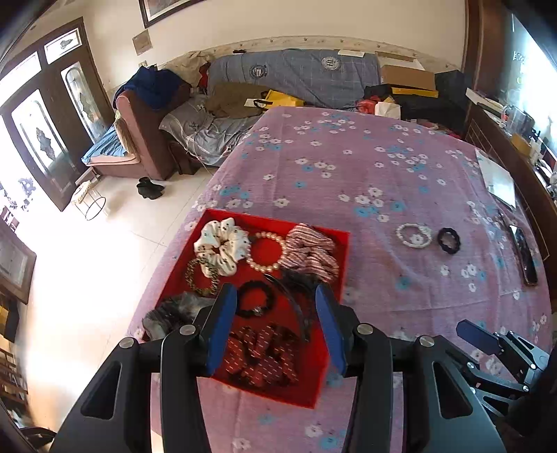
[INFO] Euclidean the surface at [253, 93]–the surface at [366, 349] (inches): 69.2
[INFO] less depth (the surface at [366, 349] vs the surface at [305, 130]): surface at [366, 349]
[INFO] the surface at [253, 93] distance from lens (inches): 55.1
